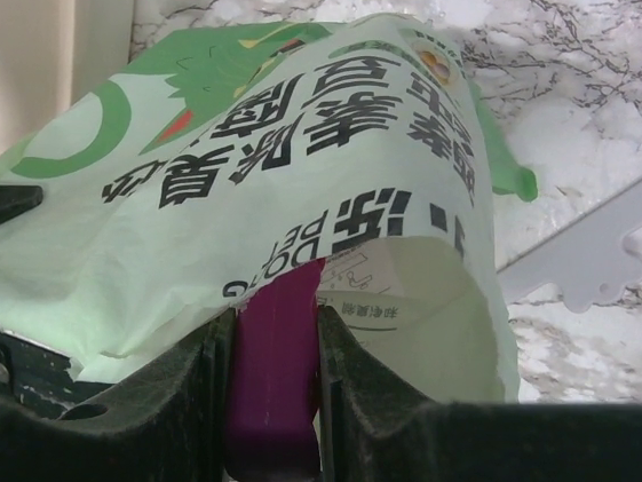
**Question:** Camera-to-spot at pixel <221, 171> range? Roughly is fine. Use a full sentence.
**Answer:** Judging by eye, the spot at pixel <221, 171> is 6 inches from the camera.

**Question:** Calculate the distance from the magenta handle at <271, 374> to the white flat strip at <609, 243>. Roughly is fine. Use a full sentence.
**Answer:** In the real scene, the magenta handle at <271, 374> and the white flat strip at <609, 243> are separated by 10 inches, point to point.

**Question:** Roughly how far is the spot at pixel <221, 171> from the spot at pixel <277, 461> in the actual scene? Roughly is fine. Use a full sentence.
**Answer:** In the real scene, the spot at pixel <221, 171> and the spot at pixel <277, 461> are separated by 4 inches, point to point.

